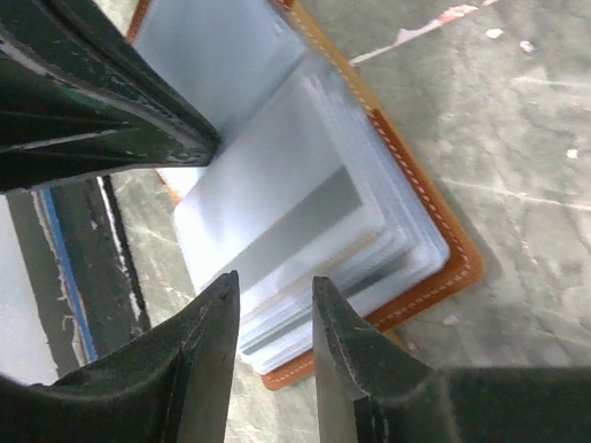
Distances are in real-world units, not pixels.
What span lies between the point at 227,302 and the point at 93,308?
20.1 centimetres

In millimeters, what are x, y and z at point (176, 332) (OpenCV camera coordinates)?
(-23, 21, 96)

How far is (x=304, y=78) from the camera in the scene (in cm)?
15.1

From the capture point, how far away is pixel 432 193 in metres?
0.145

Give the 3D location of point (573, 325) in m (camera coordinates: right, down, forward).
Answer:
(0.072, 0.027, 0.129)

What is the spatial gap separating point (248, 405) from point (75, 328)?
141 mm

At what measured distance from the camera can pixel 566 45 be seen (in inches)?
4.65

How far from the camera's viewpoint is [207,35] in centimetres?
17.8

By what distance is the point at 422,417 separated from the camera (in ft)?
0.119

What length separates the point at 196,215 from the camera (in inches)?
7.56

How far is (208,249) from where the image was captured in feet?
0.620

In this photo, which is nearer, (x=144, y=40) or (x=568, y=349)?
(x=568, y=349)

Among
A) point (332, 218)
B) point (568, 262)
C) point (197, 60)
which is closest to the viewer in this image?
point (568, 262)

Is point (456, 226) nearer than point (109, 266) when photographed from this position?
Yes

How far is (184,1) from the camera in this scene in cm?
18.3

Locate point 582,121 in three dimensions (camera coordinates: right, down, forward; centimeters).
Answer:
(6.9, -2.4, 11.9)

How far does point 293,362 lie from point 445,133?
0.325 ft

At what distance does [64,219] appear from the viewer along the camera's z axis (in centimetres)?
29.2

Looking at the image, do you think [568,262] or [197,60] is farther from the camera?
[197,60]

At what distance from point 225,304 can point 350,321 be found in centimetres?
3.3

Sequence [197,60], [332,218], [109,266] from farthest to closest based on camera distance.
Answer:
1. [109,266]
2. [197,60]
3. [332,218]

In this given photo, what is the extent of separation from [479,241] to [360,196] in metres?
0.036

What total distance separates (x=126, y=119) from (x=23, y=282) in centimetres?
23.8
